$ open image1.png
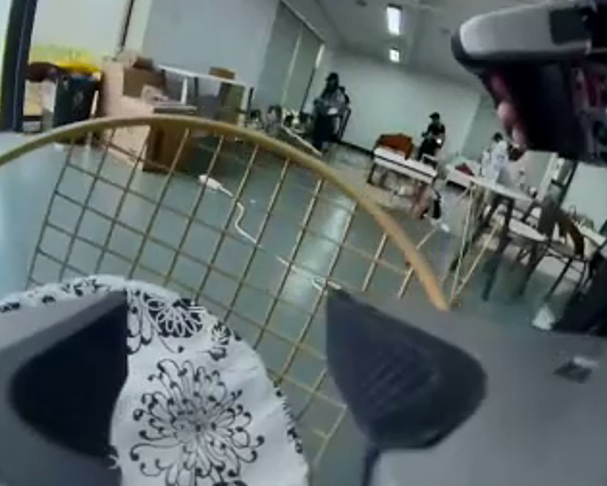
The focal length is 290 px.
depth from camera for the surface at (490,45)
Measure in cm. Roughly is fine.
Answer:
I'd estimate 12 centimetres.
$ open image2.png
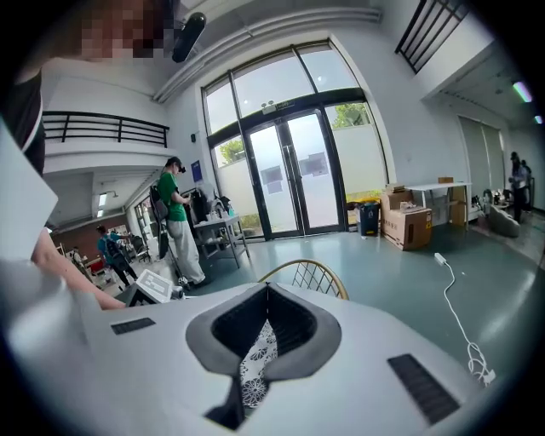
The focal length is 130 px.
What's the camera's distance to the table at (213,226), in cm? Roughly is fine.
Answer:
I'd say 175 centimetres.
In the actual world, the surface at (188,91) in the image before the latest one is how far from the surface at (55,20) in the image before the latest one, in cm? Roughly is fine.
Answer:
Best guess: 119 centimetres.
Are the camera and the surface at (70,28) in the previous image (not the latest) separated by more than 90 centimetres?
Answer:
Yes.
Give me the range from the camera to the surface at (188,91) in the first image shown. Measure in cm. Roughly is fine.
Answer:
It's roughly 192 centimetres from the lens.
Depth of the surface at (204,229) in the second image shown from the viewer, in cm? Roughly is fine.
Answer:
The camera is 182 centimetres from the surface at (204,229) in the second image shown.
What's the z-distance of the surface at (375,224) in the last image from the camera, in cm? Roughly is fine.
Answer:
The surface at (375,224) in the last image sits about 173 centimetres away.
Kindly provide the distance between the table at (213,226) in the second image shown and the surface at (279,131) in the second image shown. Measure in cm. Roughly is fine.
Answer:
My estimate is 203 centimetres.
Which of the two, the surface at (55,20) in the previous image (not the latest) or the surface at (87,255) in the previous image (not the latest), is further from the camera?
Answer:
Farther: the surface at (55,20) in the previous image (not the latest)
